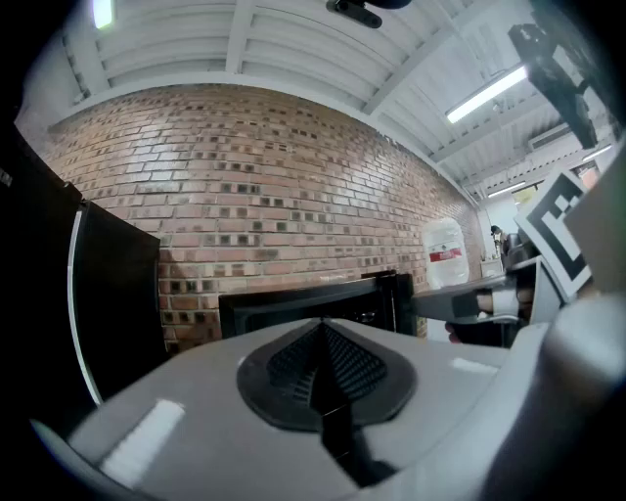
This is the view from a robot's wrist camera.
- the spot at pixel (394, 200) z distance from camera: 108.7 centimetres.
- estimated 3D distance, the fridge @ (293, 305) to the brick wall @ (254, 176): 65.9 centimetres.
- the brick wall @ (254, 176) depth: 65.0 centimetres.
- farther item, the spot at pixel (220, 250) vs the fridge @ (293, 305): The spot at pixel (220, 250).
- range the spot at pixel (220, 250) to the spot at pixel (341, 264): 56.9 centimetres.
